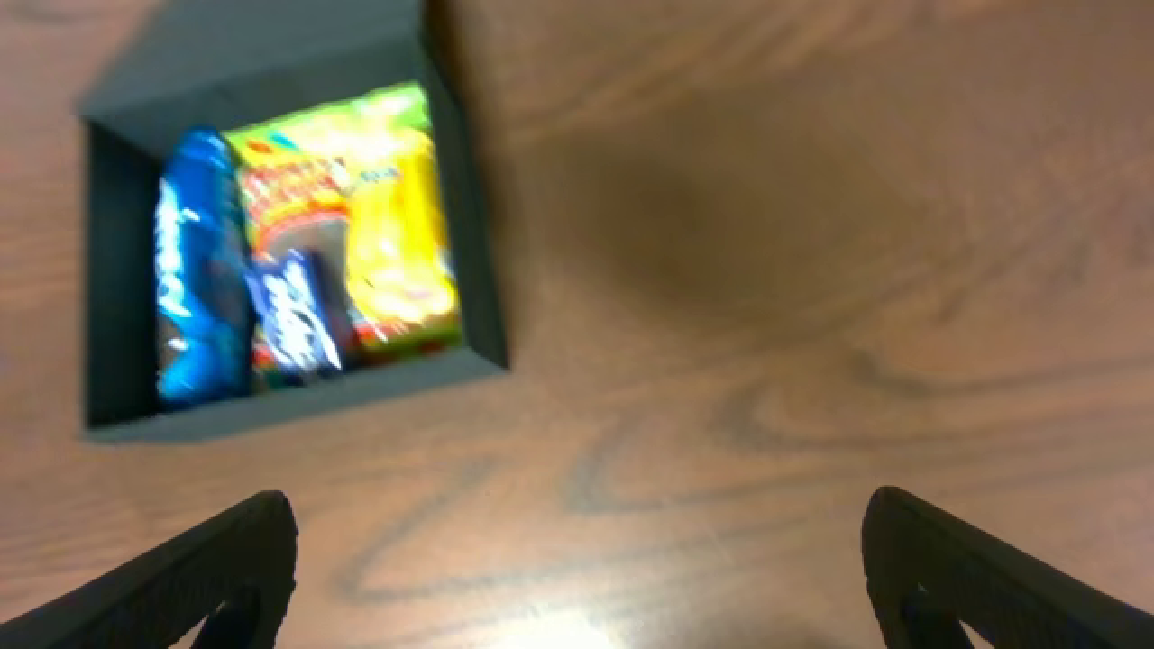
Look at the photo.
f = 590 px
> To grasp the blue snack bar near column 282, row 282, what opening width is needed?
3.5 cm
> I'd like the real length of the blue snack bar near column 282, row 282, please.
6.1 cm
